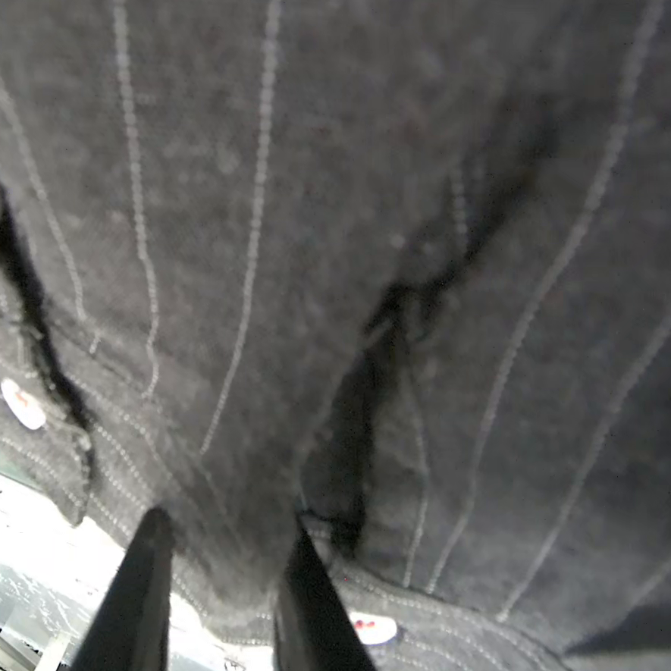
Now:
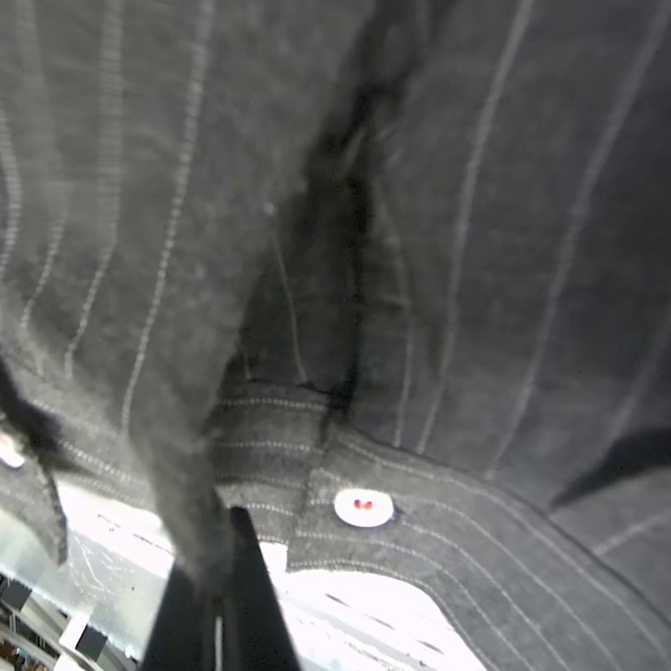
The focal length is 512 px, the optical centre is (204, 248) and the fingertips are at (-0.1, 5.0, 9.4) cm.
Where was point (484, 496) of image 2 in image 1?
[494, 631]
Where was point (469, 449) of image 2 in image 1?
[481, 591]
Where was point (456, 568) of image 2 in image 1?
out of view
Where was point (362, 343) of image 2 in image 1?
[372, 487]
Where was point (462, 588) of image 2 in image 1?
out of view
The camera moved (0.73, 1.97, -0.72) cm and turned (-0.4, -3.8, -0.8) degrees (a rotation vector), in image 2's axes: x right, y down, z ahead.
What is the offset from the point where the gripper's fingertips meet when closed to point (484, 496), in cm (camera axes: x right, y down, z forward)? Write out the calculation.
Match in image 1: (494, 631)
Lens distortion: small
Without the rotation = (494, 631) rotated by (0.4, 3.8, 0.8) degrees = (533, 645)
Parallax in y = 645 - 496 = 149 px
Pixels from centre = 645 - 248 = 397 px
Depth = (focal length * move down - pixels from centre * move ahead) / parallax = (512 * 1.97 - 397 * (-0.72)) / 149 = (1008.64 - (-285.84)) / 149 = 1294.48 / 149 = 8.7 cm
Right of the camera ≈ 4.8 cm
Down from the camera ≈ 4.0 cm
Offset = (right, down, depth) - fingertips = (4.8, 4.0, 8.7) - (-0.1, 5.0, 9.4) = (4.9, -1.0, -0.7) cm
Between the fingers? maybe
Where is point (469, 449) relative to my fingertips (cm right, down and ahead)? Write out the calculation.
Match in image 1: (481, 591)
Lens distortion: small
Without the rotation = (481, 591) rotated by (0.4, 3.8, 0.8) degrees = (520, 603)
Parallax in y = 603 - 449 = 154 px
Pixels from centre = 603 - 248 = 355 px
Depth = (focal length * move down - pixels from centre * move ahead) / parallax = (512 * 1.97 - 355 * (-0.72)) / 154 = (1008.64 - (-255.6)) / 154 = 1264.24 / 154 = 8.2 cm
Right of the camera ≈ 4.3 cm
Down from the camera ≈ 3.0 cm
Offset = (right, down, depth) - fingertips = (4.3, 3.0, 8.2) - (-0.1, 5.0, 9.4) = (4.4, -2.0, -1.2) cm
Between the fingers? no
